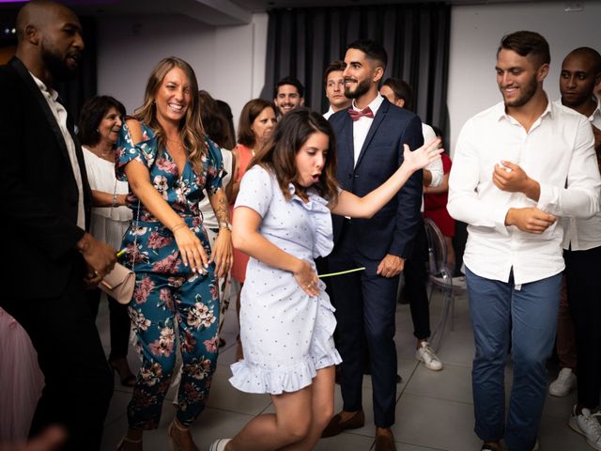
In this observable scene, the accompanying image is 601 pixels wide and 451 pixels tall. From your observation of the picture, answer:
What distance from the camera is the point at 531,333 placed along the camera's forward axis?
2375 millimetres

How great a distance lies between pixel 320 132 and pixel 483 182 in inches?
34.0

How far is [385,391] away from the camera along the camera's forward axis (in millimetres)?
2680

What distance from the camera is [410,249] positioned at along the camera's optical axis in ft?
8.81

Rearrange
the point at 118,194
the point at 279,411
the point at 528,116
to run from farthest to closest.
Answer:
1. the point at 118,194
2. the point at 528,116
3. the point at 279,411

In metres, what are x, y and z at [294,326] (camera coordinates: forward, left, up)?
(2.02, 0.02, -0.35)

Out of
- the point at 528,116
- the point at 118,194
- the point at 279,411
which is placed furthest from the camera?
the point at 118,194

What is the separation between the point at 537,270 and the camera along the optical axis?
7.69 feet

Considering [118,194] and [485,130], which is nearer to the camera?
[485,130]

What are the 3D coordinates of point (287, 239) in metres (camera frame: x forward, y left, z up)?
(2.06, 0.05, -0.05)

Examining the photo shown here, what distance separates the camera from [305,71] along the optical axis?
692cm

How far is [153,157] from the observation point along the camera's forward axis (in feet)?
7.47

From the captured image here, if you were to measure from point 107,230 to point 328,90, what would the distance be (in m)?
1.83

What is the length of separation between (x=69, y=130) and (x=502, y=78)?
1716 mm

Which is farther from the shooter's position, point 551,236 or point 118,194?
point 118,194

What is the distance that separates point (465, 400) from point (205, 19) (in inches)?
211

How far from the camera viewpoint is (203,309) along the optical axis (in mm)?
2387

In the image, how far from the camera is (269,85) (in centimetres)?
704

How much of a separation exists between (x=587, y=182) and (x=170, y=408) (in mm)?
2300

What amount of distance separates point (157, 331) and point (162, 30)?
6172 millimetres

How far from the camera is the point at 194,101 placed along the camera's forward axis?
2445mm

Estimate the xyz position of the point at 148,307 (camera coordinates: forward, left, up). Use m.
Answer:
(2.31, 0.61, -0.33)
